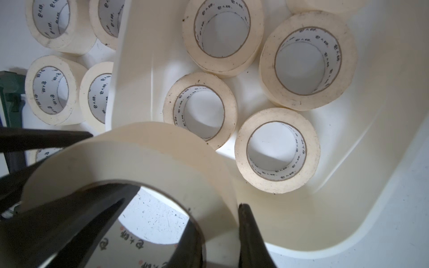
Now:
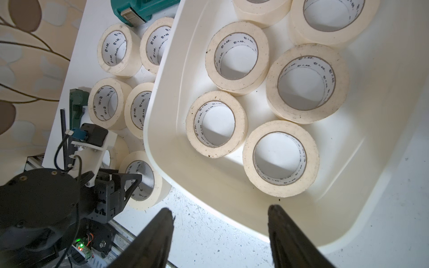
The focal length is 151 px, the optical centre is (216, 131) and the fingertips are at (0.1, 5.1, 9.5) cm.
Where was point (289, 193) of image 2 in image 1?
[286, 189]
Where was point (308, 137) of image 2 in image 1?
[309, 126]
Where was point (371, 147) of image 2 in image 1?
[378, 138]
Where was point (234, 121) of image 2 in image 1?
[223, 110]
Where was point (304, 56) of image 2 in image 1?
[306, 27]
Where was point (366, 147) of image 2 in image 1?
[372, 137]
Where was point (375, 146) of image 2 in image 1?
[384, 137]
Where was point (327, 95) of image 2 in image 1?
[330, 77]
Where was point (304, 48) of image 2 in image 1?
[307, 17]
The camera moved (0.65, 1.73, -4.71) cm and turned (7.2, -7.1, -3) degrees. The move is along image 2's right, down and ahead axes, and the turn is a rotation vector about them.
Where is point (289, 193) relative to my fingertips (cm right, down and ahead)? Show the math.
In image 1: (286, 189)
Lens distortion: small
With the camera's turn undone = (286, 189) rotated by (-7.2, 7.1, 3) degrees = (312, 222)
Disparity in y = 222 − 193 = 29 px
Pixels from centre = 222 − 131 = 91 px
Depth = (focal length × move down − pixels from centre × move ahead) ÷ disparity = (151 × 1.73 − 91 × (-4.71)) ÷ 29 = (261.23 − (-428.61)) ÷ 29 = 689.84 ÷ 29 = 23.8 cm
Right of the camera ≈ 11.5 cm
Down from the camera ≈ 9.1 cm
From the fingertips = (right, down, depth) − fingertips = (11.5, 9.1, 23.8) − (0.1, 5.1, 9.5) = (11.4, 4.0, 14.3) cm
Is that point where the fingertips would close? no
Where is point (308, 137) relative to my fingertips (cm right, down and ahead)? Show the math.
In image 1: (309, 126)
Lens distortion: small
With the camera's turn undone = (309, 126) rotated by (-7.2, 7.1, 3) degrees = (337, 151)
Disparity in x = 337 − 308 = 29 px
Pixels from centre = 337 − 216 = 121 px
Depth = (focal length × move right − pixels from centre × move ahead) ÷ disparity = (151 × 0.65 − 121 × (-4.71)) ÷ 29 = (98.15 − (-569.91)) ÷ 29 = 668.06 ÷ 29 = 23.0 cm
Right of the camera = (x − centre x) × depth ÷ focal length = (308 − 216) × 23.0 ÷ 151 = 14.0 cm
Down from the camera = (y − centre y) × depth ÷ focal length = (137 − 131) × 23.0 ÷ 151 = 0.9 cm
From the fingertips = (right, down, depth) − fingertips = (14.0, 0.9, 23.0) − (0.1, 5.1, 9.5) = (13.9, -4.2, 13.5) cm
Is that point where the fingertips would close? no
